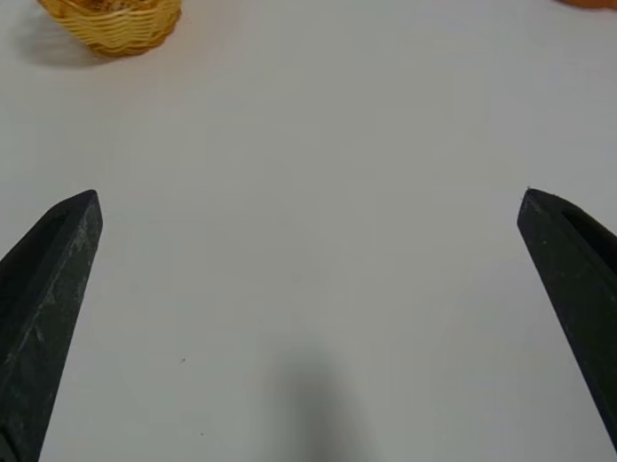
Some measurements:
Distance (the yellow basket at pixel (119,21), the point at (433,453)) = 12 in
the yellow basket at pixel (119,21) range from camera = 14 in
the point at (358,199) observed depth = 11 in
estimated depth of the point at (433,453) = 8 in
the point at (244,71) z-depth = 15 in
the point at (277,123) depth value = 13 in
